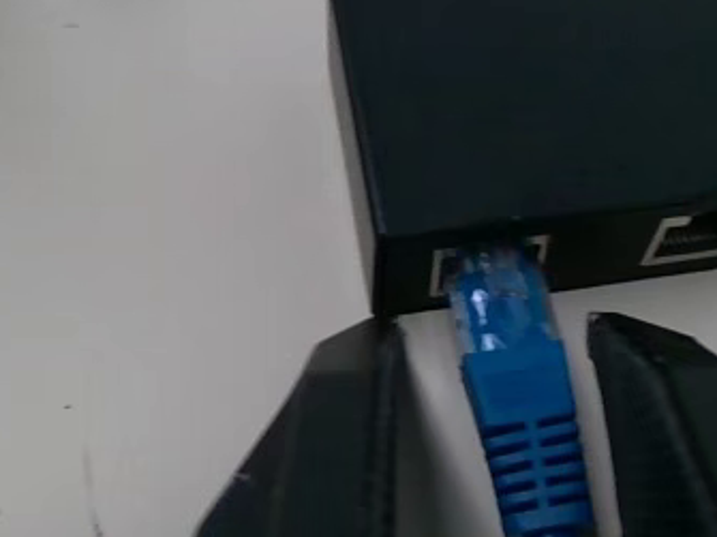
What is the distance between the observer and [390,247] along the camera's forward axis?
9.6 cm

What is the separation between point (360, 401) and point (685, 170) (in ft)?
0.169

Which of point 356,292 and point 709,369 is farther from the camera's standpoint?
point 356,292

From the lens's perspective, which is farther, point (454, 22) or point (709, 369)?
point (454, 22)

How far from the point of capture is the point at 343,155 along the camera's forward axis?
12.3 cm

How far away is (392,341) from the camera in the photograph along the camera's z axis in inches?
3.59

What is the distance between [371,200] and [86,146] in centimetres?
5.2

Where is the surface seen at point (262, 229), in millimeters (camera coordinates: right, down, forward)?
(-13, -5, 119)

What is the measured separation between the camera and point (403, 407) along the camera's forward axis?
0.102 meters

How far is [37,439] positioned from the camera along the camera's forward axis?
0.105m

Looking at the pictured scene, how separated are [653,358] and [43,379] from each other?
0.244 ft

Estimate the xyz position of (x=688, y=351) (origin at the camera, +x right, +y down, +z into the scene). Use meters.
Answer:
(0.031, 0.008, 0.079)

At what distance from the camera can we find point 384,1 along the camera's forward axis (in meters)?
0.111

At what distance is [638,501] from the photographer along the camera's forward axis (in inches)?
3.01

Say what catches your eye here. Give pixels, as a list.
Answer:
- blue Ethernet cable (527, 428)

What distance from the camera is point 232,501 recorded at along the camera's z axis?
6.7cm
